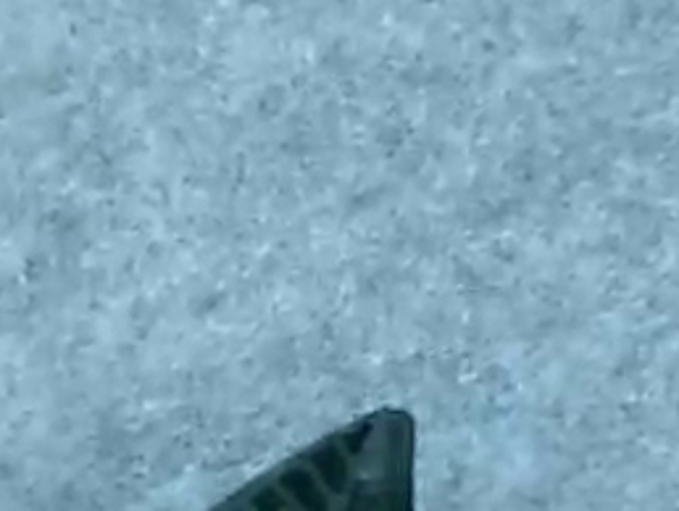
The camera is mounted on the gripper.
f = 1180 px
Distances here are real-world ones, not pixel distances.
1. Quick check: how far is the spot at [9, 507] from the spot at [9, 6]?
Approximately 73 millimetres
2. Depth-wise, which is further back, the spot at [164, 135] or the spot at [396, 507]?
The spot at [164, 135]
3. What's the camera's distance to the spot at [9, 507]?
Approximately 185 millimetres
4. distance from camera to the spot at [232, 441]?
Approximately 177 millimetres
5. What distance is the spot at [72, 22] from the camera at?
Approximately 177 millimetres
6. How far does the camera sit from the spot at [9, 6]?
Approximately 179 millimetres
